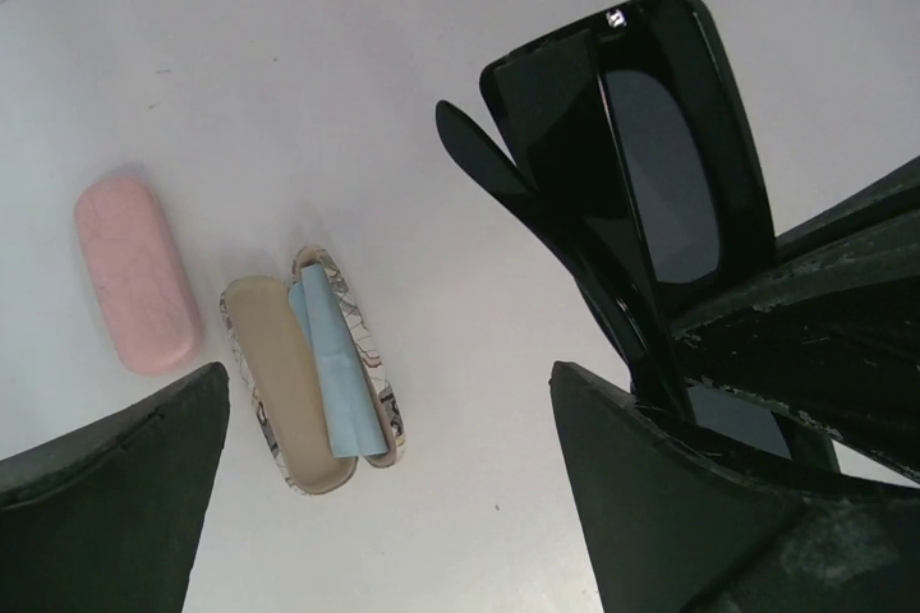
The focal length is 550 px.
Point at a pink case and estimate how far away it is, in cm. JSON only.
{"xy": [124, 235], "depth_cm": 40.7}
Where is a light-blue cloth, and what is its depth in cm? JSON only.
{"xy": [354, 428], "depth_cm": 38.0}
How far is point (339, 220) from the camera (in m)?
0.422
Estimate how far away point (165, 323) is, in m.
0.396
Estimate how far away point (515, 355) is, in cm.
39.0
